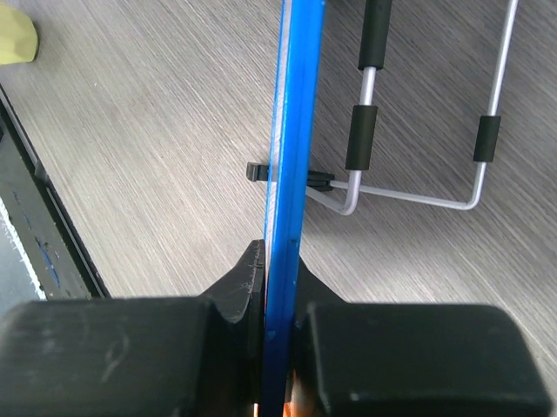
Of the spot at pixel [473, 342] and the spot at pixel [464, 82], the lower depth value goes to the spot at pixel [473, 342].
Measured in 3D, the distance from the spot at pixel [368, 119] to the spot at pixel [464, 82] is 12 cm.
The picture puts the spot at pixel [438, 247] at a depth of 24 cm.
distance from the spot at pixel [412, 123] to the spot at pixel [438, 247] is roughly 9 cm
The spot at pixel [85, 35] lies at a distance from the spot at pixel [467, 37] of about 42 cm.
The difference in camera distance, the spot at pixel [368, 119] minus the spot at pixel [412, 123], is -9 cm.
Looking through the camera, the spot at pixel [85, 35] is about 41 cm away.
